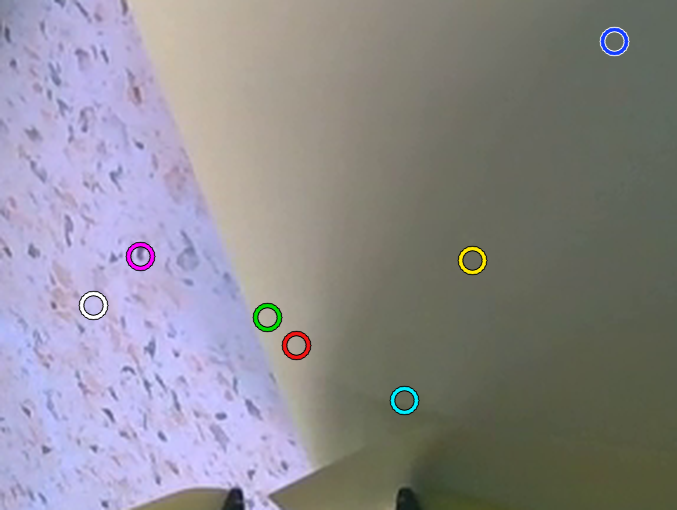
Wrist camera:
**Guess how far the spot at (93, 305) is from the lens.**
Around 0.130 m

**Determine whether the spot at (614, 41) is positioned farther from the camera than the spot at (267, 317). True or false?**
False

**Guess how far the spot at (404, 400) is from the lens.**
Around 0.090 m

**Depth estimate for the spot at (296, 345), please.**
Around 0.100 m

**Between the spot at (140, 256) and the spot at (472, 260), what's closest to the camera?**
The spot at (472, 260)

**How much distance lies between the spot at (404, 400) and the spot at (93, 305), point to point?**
Around 0.057 m

